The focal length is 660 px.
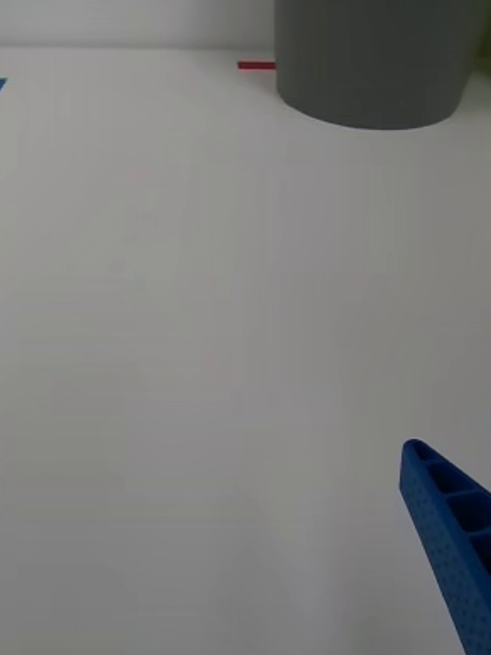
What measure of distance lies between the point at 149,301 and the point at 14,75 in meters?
0.351

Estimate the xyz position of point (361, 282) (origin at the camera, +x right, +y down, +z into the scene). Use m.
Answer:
(0.065, -0.025, 0.375)

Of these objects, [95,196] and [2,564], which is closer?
[2,564]

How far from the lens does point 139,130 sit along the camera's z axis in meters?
0.504

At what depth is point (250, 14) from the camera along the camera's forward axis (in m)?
0.627

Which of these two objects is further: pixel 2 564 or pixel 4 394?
pixel 4 394

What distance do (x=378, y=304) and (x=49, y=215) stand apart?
0.211m

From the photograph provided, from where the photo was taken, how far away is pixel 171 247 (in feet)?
1.287

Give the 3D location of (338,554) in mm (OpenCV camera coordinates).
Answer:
(34, 83, 252)

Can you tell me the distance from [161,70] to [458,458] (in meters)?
0.458

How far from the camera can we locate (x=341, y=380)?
31.9 cm

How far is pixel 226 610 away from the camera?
0.234 m

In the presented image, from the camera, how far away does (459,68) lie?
50.6 cm

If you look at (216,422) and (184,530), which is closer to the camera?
(184,530)

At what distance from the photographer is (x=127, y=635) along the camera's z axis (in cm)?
22.4

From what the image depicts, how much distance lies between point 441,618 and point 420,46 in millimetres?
384

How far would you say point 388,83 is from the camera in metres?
0.490

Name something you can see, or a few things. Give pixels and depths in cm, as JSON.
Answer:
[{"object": "table", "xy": [137, 291], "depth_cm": 36.1}]
